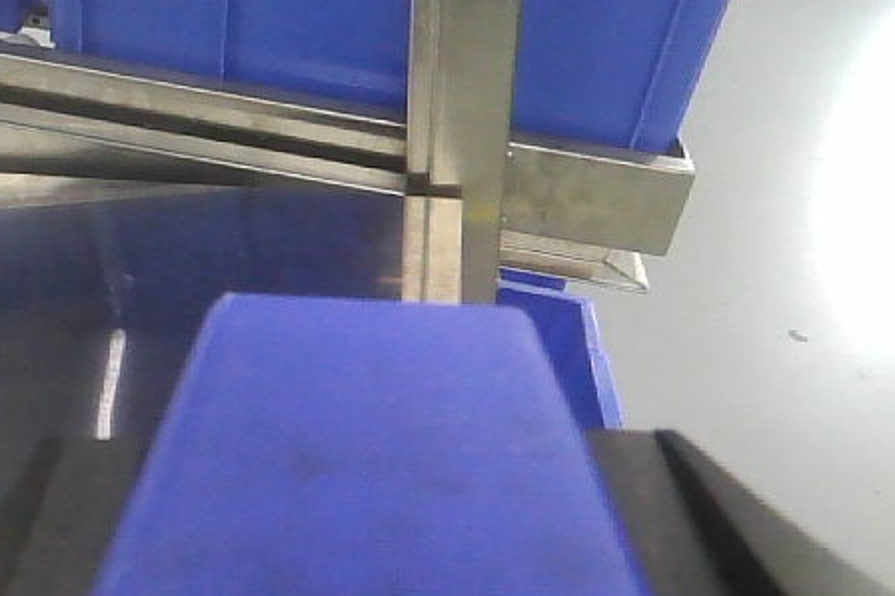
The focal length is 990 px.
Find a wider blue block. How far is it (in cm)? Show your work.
Position in the image: (370, 549)
Edge pixels: (124, 520), (614, 520)
Size in pixels = 614 - 124 = 490 px
Actual size ≈ 3.9 cm
Depth = focal length · actual size / size in pixels = 990 · 3.9 / 490 = 7.9 cm
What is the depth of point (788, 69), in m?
2.72
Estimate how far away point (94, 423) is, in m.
0.44
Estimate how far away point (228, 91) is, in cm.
66.4
